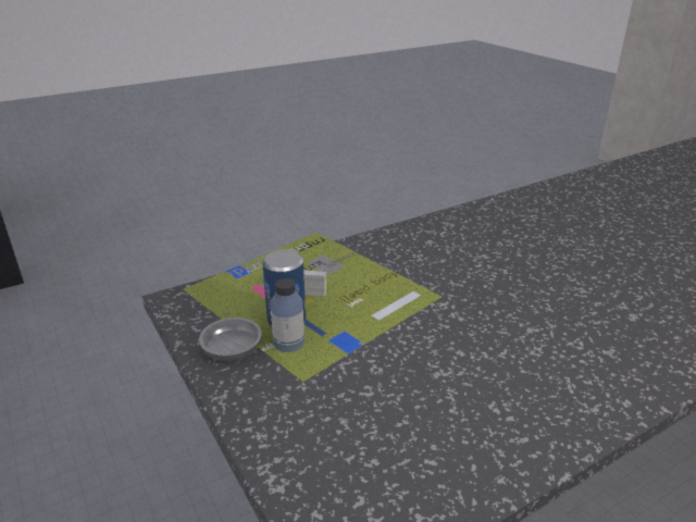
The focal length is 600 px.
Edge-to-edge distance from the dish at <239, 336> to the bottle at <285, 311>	1.7 cm
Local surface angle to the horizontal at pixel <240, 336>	1°
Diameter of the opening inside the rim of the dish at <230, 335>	8.8 cm
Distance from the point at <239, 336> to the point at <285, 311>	11.5 cm
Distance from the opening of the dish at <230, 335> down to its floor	1.7 cm
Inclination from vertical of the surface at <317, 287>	0°
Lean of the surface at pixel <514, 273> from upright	90°
